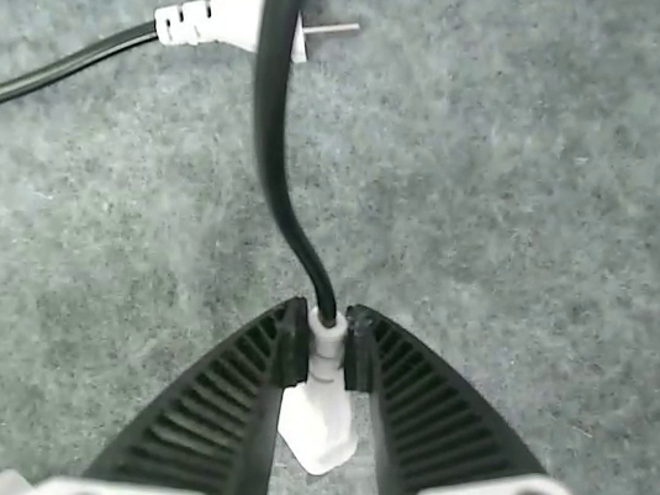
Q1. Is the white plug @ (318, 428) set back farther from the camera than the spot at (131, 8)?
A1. nope

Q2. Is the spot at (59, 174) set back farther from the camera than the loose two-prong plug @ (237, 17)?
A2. yep

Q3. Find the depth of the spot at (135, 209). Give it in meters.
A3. approximately 0.168 meters

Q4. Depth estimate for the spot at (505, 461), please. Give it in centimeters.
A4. approximately 8.4 centimeters

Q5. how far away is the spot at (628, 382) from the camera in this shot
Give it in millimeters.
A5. approximately 155 millimeters

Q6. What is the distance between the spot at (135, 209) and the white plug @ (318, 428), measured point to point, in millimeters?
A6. approximately 83 millimeters

